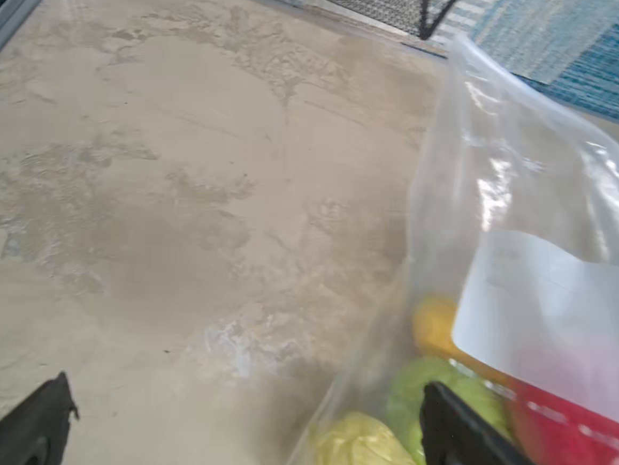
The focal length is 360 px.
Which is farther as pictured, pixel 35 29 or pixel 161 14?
pixel 161 14

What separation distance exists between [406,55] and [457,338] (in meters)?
0.327

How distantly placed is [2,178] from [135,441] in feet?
0.625

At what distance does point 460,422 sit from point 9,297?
0.245 meters

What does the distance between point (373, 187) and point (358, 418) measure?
18.2cm

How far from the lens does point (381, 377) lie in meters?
0.270

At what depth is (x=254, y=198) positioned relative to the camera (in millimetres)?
288

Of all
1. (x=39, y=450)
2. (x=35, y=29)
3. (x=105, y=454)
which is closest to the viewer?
(x=39, y=450)

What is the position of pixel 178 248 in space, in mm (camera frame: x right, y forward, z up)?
(-96, 250, -10)

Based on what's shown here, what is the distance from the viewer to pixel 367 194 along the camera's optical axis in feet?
1.076

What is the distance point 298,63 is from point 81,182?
24.0 centimetres

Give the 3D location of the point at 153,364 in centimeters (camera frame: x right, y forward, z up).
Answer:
(-9.8, 21.8, -7.7)

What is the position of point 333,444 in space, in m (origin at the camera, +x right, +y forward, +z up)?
(0.010, 0.198, -0.100)

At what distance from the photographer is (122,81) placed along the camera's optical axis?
0.939 feet

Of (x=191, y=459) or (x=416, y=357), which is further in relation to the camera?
(x=416, y=357)

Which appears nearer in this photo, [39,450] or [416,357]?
[39,450]

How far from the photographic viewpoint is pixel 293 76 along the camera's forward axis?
35.7 centimetres

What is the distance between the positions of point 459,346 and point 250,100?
9.59 inches

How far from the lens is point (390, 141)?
0.364 m

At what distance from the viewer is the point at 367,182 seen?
13.12 inches

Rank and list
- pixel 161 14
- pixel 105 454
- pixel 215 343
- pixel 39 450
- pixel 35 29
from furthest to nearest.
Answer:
pixel 161 14 → pixel 35 29 → pixel 215 343 → pixel 105 454 → pixel 39 450

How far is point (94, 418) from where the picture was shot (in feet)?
0.648

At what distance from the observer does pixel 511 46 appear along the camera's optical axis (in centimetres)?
47.0
